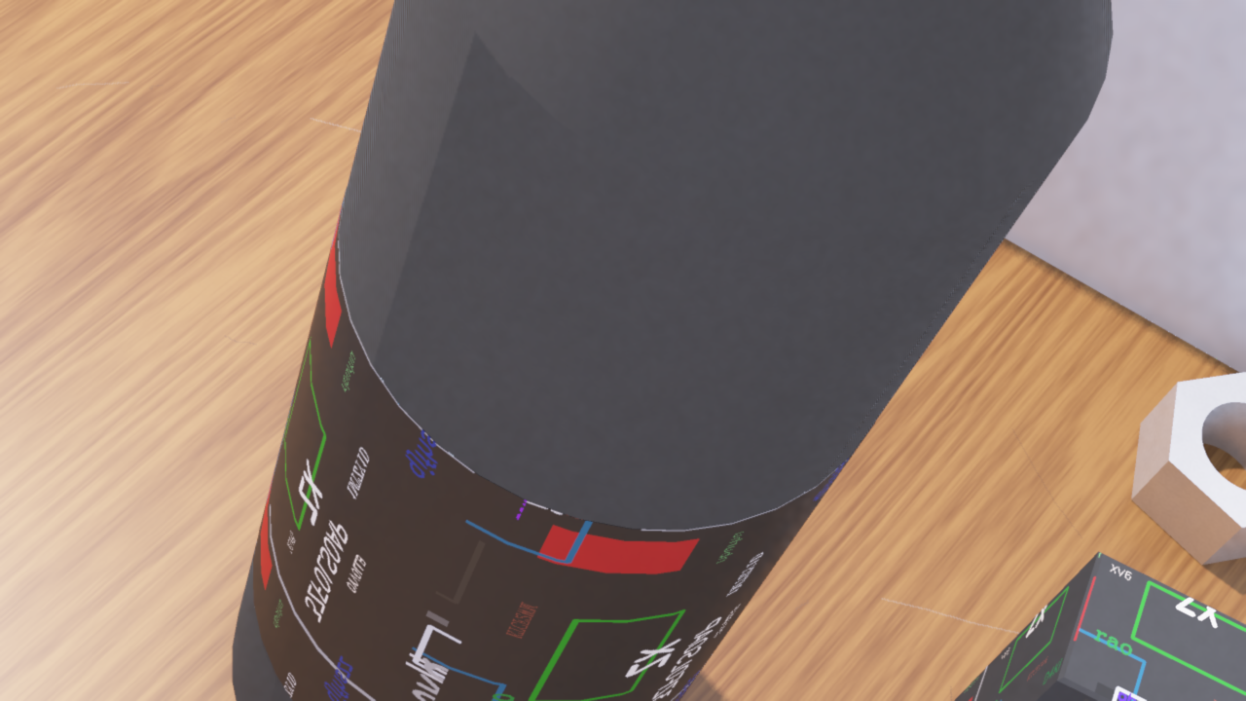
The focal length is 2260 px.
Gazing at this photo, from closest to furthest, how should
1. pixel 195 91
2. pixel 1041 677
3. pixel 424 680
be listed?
pixel 424 680 < pixel 1041 677 < pixel 195 91

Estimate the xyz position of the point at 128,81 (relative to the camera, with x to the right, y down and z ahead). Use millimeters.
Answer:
(-115, -63, 528)

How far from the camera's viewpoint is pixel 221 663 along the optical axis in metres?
0.460

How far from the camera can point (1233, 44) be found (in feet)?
1.615

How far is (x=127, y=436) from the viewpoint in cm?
48.1

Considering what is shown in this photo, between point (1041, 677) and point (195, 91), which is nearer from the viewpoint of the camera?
point (1041, 677)

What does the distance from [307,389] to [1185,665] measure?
0.570 feet

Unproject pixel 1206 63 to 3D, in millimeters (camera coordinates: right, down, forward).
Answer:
(129, -63, 499)

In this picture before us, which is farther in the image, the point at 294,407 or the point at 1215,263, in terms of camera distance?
the point at 1215,263

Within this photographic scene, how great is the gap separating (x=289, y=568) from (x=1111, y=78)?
232mm

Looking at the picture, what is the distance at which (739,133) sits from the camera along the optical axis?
251mm

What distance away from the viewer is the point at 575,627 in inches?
13.76

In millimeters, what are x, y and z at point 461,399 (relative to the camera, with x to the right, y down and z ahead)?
(-22, 7, 308)

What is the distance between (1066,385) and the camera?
550 millimetres

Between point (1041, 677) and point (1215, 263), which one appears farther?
point (1215, 263)

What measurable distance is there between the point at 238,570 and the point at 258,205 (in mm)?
92

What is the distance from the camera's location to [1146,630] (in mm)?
422

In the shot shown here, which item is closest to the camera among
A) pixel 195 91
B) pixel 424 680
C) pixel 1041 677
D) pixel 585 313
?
pixel 585 313

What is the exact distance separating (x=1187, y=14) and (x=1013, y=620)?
0.459 ft

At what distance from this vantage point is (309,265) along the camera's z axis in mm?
514

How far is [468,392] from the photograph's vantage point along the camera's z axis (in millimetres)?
306

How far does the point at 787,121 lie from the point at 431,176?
0.055m

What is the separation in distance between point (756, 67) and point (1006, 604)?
29.0cm
